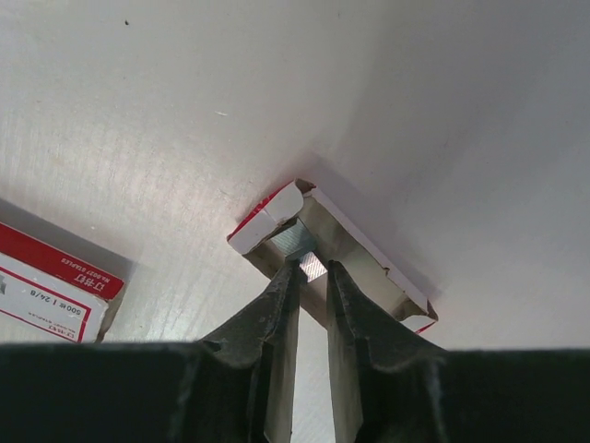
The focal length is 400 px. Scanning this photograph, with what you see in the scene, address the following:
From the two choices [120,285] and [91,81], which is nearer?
[91,81]

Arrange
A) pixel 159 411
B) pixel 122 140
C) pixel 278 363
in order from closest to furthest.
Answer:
pixel 159 411 → pixel 278 363 → pixel 122 140

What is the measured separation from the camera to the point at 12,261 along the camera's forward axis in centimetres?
15.0

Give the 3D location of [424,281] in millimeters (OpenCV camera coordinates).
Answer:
(52, 24, 155)

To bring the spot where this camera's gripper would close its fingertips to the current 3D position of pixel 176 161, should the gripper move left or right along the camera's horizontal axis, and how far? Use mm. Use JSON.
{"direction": "left", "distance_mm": 49}

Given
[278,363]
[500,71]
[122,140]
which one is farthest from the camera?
[122,140]

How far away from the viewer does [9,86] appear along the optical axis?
0.454 ft

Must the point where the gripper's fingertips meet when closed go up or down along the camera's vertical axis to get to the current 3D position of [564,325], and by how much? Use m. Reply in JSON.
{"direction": "down", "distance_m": 0.026}

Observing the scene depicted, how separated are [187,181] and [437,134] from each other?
8.9cm

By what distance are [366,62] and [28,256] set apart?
0.140 meters

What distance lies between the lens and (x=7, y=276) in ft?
0.499

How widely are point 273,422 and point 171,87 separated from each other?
11.0 centimetres

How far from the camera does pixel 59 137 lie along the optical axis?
0.145m

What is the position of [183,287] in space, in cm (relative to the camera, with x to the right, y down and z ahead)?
(-4.6, 2.7, 16.7)

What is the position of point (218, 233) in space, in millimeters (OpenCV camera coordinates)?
(-29, 5, 155)

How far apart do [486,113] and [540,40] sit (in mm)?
25

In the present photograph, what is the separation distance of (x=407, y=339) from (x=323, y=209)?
0.071m

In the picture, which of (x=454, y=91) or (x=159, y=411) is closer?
(x=159, y=411)

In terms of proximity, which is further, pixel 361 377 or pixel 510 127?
pixel 510 127

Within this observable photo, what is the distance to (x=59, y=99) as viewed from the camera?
0.139 metres

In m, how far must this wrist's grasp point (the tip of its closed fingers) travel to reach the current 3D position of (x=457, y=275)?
0.058

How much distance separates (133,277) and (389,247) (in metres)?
0.105

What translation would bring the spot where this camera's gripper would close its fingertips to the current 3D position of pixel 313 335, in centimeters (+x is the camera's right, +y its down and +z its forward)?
(0.2, 3.2, 2.2)

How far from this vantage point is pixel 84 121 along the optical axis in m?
0.141

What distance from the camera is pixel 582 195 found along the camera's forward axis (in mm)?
134

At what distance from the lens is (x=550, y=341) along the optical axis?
162 mm

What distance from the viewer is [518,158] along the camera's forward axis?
13.1cm
